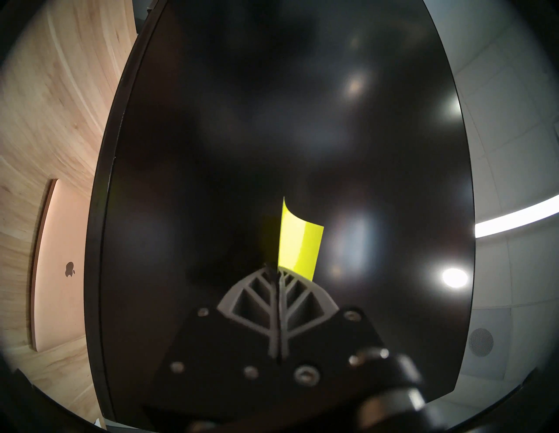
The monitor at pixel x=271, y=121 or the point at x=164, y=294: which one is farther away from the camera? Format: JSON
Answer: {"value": "monitor at pixel x=271, y=121"}
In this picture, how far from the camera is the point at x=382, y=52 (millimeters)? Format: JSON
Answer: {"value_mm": 199}
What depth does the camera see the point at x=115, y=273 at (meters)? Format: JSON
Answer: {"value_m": 0.137}
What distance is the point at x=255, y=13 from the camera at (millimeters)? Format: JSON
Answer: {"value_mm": 179}
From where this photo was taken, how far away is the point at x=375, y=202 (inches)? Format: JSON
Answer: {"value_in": 7.0}
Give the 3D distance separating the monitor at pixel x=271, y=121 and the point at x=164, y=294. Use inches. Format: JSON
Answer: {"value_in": 6.1}
